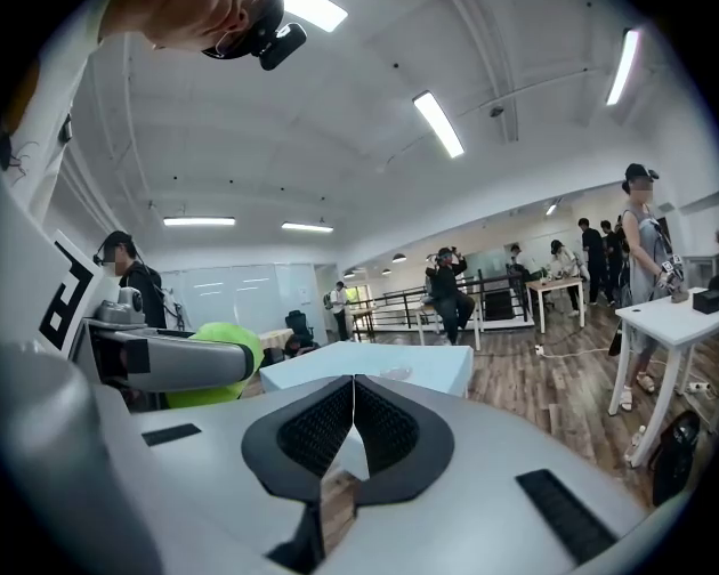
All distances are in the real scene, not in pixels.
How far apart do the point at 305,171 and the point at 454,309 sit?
3297 millimetres

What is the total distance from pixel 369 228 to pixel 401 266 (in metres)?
3.170

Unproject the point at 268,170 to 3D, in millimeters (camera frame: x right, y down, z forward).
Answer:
(-1531, -1983, 2411)

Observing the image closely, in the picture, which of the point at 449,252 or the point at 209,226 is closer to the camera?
the point at 449,252

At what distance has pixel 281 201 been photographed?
3.254 metres

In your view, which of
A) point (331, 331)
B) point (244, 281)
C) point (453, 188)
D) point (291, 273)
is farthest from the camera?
point (331, 331)

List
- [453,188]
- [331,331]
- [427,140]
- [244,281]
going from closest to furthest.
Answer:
[427,140] → [453,188] → [244,281] → [331,331]

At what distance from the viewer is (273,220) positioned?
3.765 metres

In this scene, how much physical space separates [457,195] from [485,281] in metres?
1.644

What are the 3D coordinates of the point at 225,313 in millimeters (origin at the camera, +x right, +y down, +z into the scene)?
(-2615, 497, 2868)

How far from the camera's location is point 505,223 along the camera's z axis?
4.332m

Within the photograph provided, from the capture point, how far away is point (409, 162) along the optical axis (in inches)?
111.08

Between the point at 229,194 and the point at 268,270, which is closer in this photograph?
the point at 229,194

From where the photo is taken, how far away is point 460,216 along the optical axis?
275.8cm

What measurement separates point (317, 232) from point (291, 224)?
1.667 meters

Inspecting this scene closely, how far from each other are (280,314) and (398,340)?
261.4cm

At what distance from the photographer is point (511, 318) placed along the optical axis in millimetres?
2823

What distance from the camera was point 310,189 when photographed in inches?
125.44

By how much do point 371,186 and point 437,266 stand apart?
2.336m

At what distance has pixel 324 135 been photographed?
2.044 meters

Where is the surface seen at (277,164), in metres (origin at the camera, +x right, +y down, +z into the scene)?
(-1.346, -2.033, 2.363)

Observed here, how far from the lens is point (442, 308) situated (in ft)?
7.274
